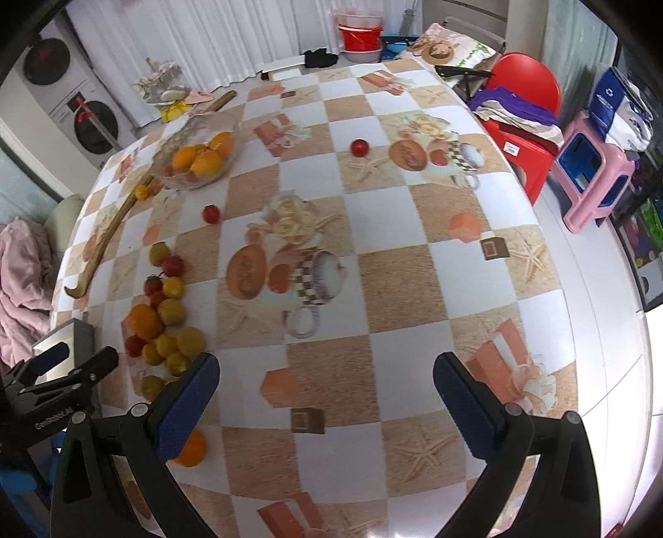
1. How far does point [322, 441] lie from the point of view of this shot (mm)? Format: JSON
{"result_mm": 161}
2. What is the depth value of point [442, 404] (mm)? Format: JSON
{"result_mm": 156}
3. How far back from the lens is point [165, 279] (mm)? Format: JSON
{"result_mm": 213}
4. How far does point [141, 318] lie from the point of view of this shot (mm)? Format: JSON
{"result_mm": 192}
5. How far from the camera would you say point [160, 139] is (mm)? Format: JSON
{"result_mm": 366}
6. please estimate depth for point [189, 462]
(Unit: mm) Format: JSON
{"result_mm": 144}
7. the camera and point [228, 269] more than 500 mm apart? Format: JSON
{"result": false}
